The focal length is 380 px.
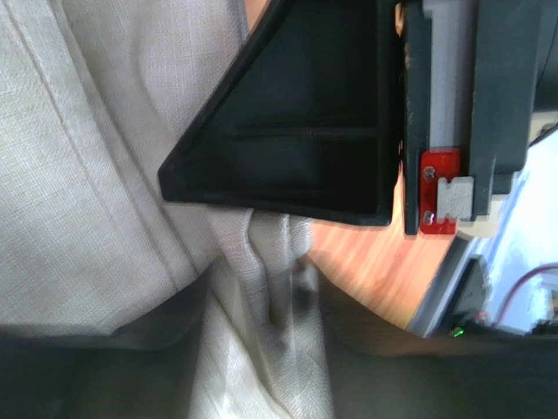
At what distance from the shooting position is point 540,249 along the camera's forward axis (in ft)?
2.036

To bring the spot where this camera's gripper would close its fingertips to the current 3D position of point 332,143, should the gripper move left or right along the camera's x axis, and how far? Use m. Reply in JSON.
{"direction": "right", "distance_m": 0.021}

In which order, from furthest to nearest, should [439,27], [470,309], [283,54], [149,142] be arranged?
[470,309] → [149,142] → [283,54] → [439,27]

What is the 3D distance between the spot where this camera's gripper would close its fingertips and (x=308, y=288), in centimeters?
4.5

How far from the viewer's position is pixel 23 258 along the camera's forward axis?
126 millimetres

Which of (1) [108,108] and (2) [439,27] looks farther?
(1) [108,108]

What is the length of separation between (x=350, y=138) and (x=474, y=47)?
0.036 meters

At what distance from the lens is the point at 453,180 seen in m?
0.081

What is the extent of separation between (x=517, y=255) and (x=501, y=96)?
572 mm

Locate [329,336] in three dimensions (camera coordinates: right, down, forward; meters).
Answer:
(0.010, 0.025, 0.073)

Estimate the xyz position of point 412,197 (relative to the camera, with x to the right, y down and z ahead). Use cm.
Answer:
(3.0, -0.3, 8.7)

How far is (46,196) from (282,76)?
0.092 meters

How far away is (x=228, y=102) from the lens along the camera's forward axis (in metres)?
0.112

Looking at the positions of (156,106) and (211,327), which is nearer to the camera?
(211,327)

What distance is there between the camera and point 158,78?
15.5 cm

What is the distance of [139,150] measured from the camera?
15.3 centimetres

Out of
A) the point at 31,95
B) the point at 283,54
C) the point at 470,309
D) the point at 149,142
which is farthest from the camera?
the point at 470,309

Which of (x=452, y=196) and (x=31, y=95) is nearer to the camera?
(x=452, y=196)

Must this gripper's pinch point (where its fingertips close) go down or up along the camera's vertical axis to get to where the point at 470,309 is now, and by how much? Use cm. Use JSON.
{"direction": "down", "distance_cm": 9.0}

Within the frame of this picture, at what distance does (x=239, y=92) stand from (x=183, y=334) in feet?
0.229

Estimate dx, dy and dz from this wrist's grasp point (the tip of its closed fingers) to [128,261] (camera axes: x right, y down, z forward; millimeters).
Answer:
(-56, 1, 3)

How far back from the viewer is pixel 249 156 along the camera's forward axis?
115mm

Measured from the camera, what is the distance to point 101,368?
3.8cm

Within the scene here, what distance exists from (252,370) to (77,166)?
124 mm

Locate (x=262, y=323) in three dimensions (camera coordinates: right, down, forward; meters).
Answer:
(-0.008, 0.054, 0.177)

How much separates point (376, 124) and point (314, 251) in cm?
15.0

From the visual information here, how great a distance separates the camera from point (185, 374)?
2.39 inches
